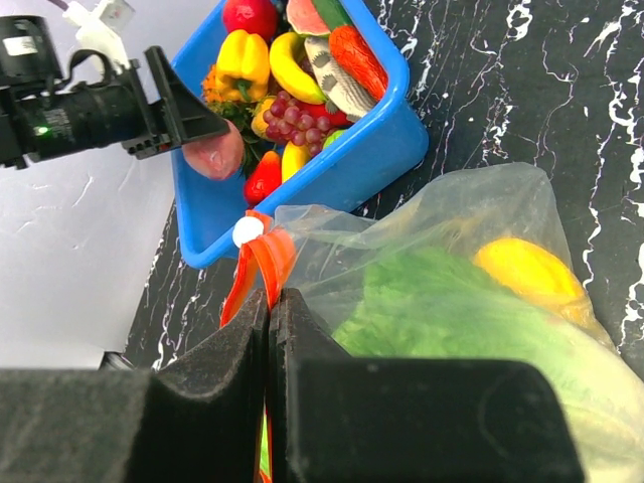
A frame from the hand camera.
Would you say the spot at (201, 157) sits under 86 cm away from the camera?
Yes

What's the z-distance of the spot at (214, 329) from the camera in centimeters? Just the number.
61.2

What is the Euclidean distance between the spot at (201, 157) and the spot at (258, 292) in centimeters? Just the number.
40.8

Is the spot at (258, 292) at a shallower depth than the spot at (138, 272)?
Yes

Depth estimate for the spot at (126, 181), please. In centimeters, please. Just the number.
76.1

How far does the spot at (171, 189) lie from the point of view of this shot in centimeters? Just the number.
82.5

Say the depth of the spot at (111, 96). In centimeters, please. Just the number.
41.6

